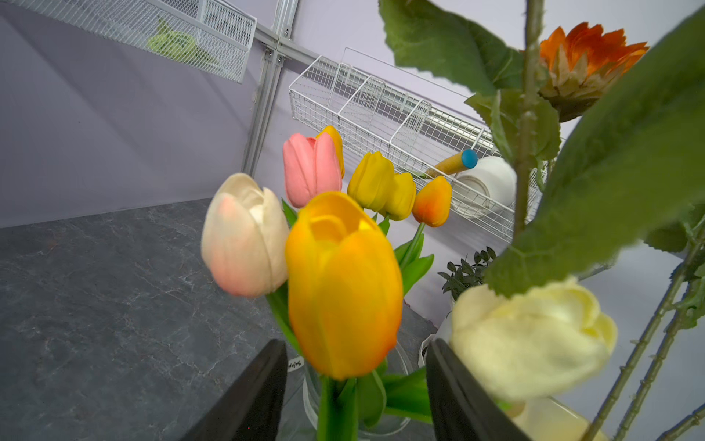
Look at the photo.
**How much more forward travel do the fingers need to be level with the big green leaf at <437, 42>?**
About 3.3 centimeters

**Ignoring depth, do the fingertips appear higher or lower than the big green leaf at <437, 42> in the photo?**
Lower

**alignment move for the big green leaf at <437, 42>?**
Right by 2.6 centimeters, up by 9.9 centimeters

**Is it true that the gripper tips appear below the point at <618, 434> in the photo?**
No

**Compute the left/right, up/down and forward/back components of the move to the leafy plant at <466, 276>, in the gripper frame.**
Right by 18.2 centimeters, down by 17.9 centimeters, forward by 26.0 centimeters

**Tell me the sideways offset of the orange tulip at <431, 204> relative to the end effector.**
Right by 6.5 centimeters

